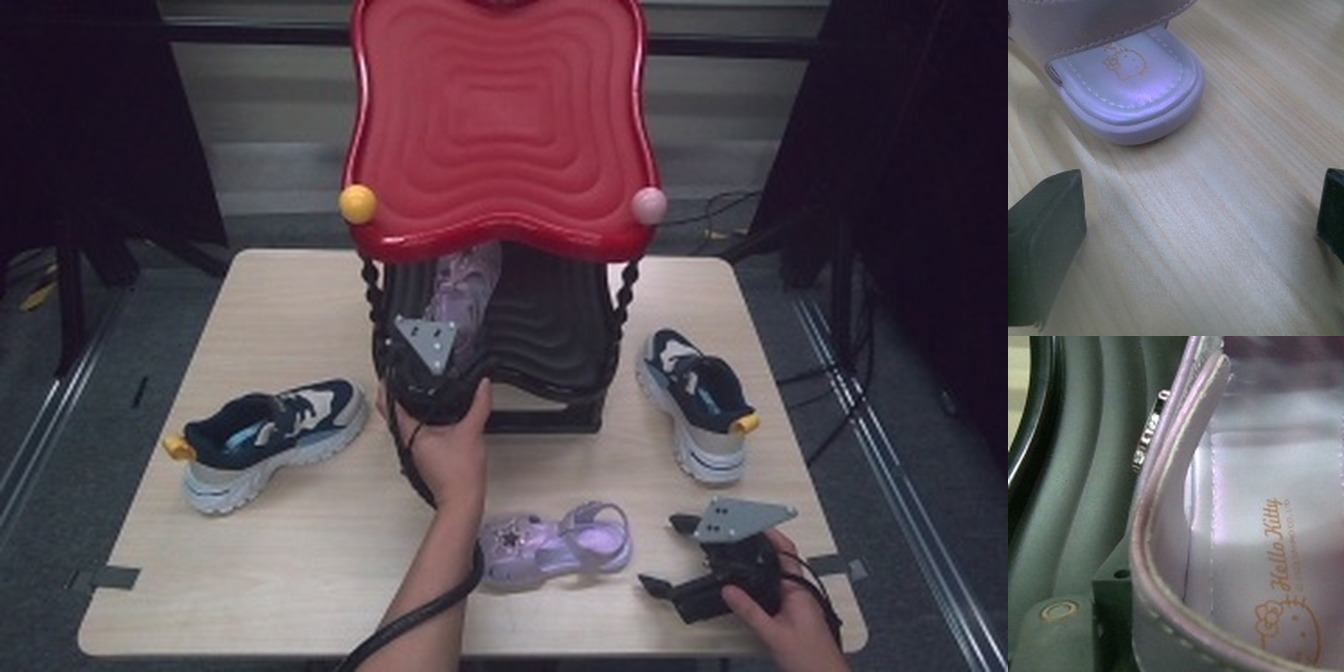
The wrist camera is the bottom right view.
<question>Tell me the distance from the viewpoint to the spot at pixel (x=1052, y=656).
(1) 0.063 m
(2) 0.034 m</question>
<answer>(1) 0.063 m</answer>
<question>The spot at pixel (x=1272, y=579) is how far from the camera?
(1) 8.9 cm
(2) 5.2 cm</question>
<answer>(1) 8.9 cm</answer>
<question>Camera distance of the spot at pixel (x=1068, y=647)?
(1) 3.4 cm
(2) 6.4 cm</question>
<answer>(2) 6.4 cm</answer>
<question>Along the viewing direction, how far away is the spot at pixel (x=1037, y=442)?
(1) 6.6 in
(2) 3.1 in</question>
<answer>(1) 6.6 in</answer>
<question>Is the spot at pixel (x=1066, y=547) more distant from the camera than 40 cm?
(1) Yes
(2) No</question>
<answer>(2) No</answer>
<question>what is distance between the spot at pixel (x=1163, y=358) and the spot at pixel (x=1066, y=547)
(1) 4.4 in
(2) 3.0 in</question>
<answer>(1) 4.4 in</answer>
